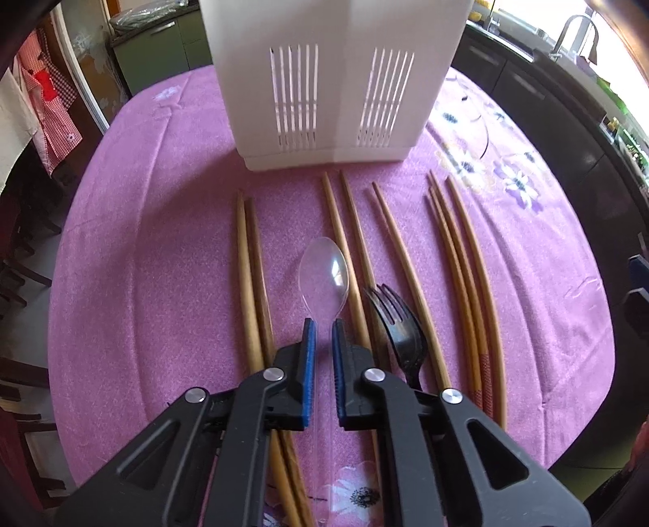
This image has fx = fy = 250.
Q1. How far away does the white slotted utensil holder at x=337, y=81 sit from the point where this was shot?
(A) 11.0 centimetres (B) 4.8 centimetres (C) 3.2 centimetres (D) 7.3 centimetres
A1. A

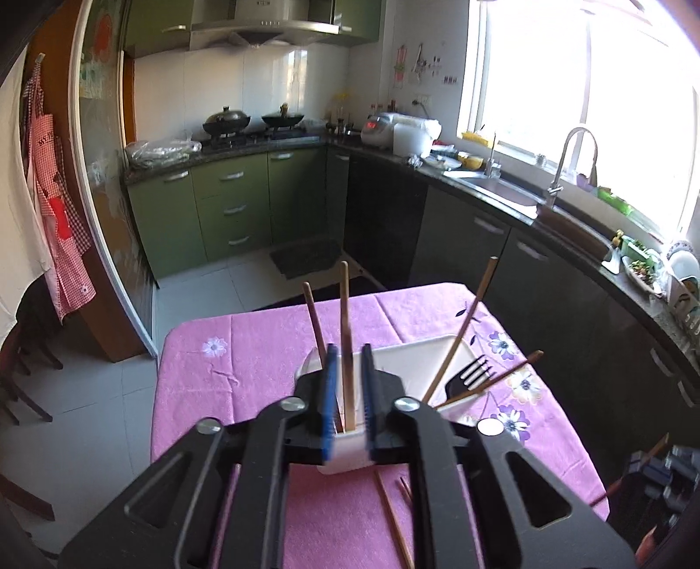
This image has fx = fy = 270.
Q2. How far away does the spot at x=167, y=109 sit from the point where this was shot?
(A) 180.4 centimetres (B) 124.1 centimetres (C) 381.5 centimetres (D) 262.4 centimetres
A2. B

